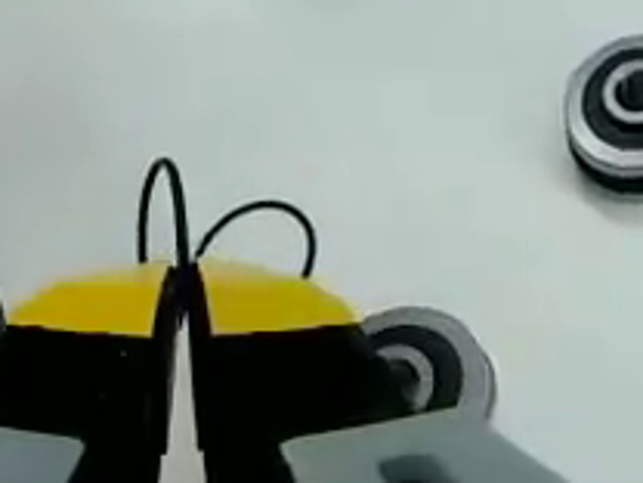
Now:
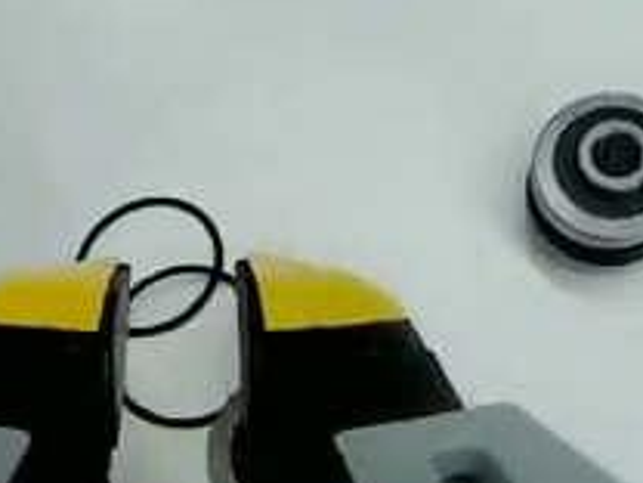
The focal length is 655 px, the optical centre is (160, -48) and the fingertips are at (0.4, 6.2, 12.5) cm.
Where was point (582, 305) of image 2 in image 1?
[627, 232]
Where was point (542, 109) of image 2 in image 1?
[569, 65]
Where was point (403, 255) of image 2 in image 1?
[464, 214]
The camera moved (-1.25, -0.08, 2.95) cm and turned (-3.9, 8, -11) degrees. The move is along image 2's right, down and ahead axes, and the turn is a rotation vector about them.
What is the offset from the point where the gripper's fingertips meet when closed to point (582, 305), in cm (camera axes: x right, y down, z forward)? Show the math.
In image 1: (627, 232)
Lens distortion: too large to triangulate
Depth by eye ≈ 11.0 cm
Right of the camera ≈ 9.6 cm
Down from the camera ≈ 8.0 cm
From the fingertips = (right, down, depth) - fingertips = (9.6, 8.0, 11.0) - (0.4, 6.2, 12.5) = (9.2, 1.8, -1.5) cm
If I closed now, would that point be between the fingertips? no
